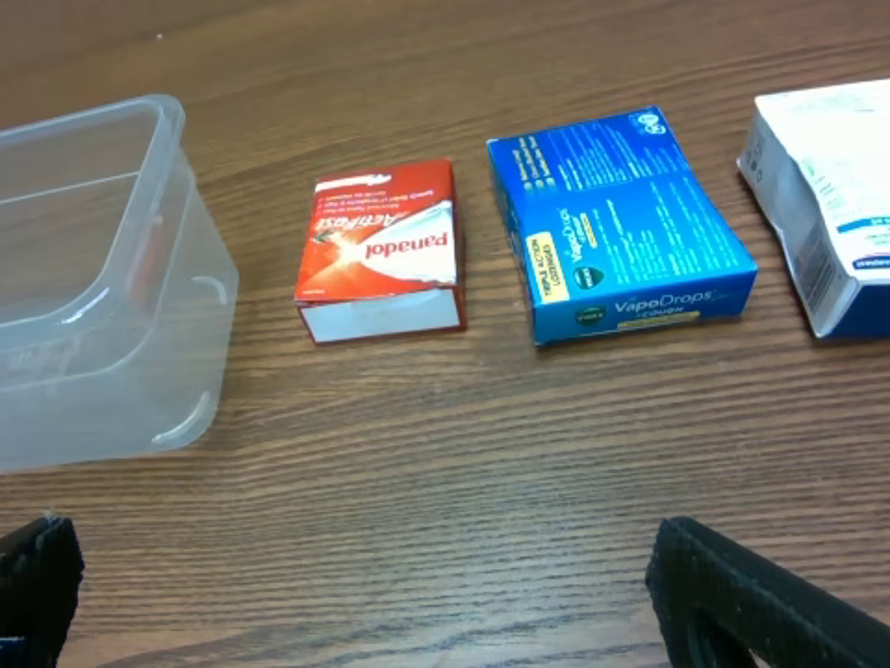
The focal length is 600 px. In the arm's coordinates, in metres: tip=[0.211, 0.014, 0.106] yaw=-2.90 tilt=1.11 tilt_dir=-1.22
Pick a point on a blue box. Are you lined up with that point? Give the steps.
Blue box: pixel (616, 221)
Spot straight below the gripper: below the image
Gap right in the image ~ 0.087 m
Gap up in the image ~ 0.152 m
Image right, in the arm's axes = (cos(yaw), sin(yaw)) = (cos(-2.90), sin(-2.90)) = (-0.971, -0.239)
Image up, in the arm's axes = (-sin(yaw), cos(yaw)) = (0.239, -0.971)
Move = gap right * image right + gap up * image up = 0.087 * (-0.971, -0.239) + 0.152 * (0.239, -0.971) = (-0.048, -0.168) m
New position = tip + move = (0.211, 0.014) + (-0.048, -0.168) = (0.163, -0.154) m
Length of the move = sqrt((-0.048)**2 + (-0.168)**2) = 0.175 m
Lined up (within 0.02 m)? 0.175 >= 0.02, so no
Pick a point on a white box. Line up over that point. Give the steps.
White box: pixel (866, 195)
Spot straight below the gripper: below the image
Gap right in the image ~ 0.164 m
Gap up in the image ~ 0.135 m
Image right, in the arm's axes = (cos(yaw), sin(yaw)) = (cos(-2.90), sin(-2.90)) = (-0.971, -0.239)
Image up, in the arm's axes = (-sin(yaw), cos(yaw)) = (0.239, -0.971)
Move = gap right * image right + gap up * image up = 0.164 * (-0.971, -0.239) + 0.135 * (0.239, -0.971) = (-0.127, -0.170) m
New position = tip + move = (0.211, 0.014) + (-0.127, -0.170) = (0.084, -0.156) m
Length of the move = sqrt((-0.127)**2 + (-0.170)**2) = 0.212 m
Lined up before the move (within 0.02 m)? 0.212 >= 0.02, so no
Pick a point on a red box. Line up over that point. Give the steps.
Red box: pixel (377, 251)
Spot straight below the gripper: below the image
Gap right in the image ~ -0.012 m
Gap up in the image ~ 0.163 m
Image right, in the arm's axes = (cos(yaw), sin(yaw)) = (cos(-2.90), sin(-2.90)) = (-0.971, -0.239)
Image up, in the arm's axes = (-sin(yaw), cos(yaw)) = (0.239, -0.971)
Move = gap right * image right + gap up * image up = -0.012 * (-0.971, -0.239) + 0.163 * (0.239, -0.971) = (0.051, -0.155) m
New position = tip + move = (0.211, 0.014) + (0.051, -0.155) = (0.262, -0.141) m
Length of the move = sqrt(0.051**2 + (-0.155)**2) = 0.163 m
Lined up before the move (within 0.02 m)? 0.163 >= 0.02, so no
